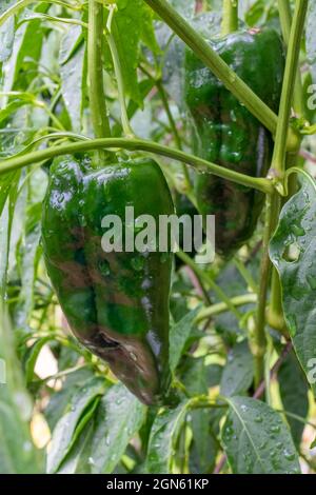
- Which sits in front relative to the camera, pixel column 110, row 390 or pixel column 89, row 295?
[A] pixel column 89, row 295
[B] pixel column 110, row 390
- [A] pixel column 89, row 295
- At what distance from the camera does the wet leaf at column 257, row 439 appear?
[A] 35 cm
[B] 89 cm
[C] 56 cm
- [C] 56 cm
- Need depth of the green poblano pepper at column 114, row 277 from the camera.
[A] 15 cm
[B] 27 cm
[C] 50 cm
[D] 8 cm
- [C] 50 cm
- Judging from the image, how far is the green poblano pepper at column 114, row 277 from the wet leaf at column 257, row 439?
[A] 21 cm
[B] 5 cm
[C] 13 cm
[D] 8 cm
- [C] 13 cm
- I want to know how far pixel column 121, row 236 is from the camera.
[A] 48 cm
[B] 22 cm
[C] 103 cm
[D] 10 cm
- [A] 48 cm
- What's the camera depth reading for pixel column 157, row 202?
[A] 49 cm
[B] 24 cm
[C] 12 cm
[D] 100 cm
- [A] 49 cm
